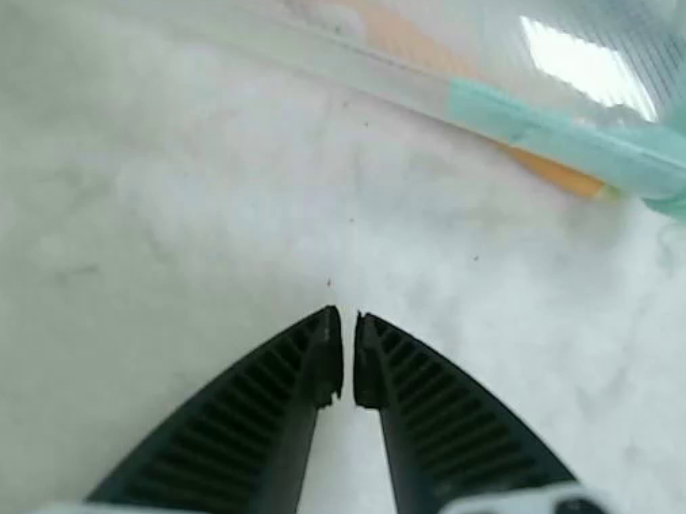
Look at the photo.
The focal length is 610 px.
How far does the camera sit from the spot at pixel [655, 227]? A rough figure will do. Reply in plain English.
That's 17 centimetres.
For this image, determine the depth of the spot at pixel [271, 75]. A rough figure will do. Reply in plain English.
Looks like 15 centimetres.
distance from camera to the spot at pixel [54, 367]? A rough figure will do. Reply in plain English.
Estimated at 15 centimetres.
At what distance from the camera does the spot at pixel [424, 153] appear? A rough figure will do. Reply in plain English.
Looks like 16 centimetres.
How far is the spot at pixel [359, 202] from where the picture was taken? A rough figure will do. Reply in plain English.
It's 16 centimetres away.
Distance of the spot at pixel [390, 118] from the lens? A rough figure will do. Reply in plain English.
The spot at pixel [390, 118] sits about 16 centimetres away.
